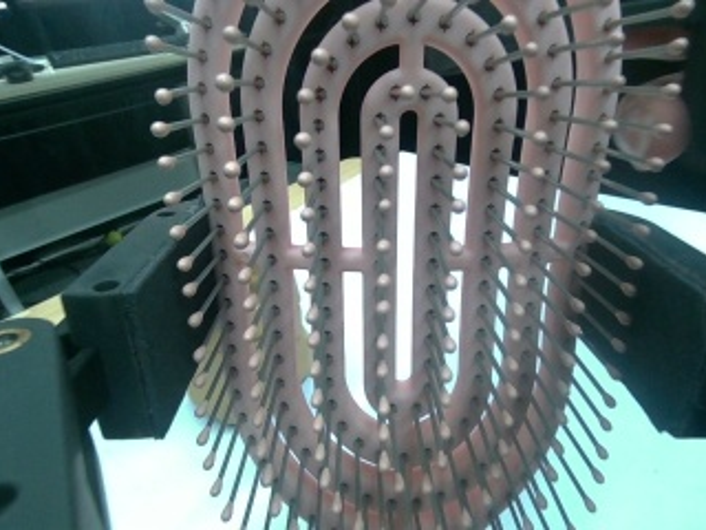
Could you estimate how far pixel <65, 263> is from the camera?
188.1 centimetres
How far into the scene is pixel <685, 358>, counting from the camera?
7.2 centimetres
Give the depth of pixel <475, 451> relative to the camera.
10.7 centimetres
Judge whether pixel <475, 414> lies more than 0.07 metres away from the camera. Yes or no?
yes
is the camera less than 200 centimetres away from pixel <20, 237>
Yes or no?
yes
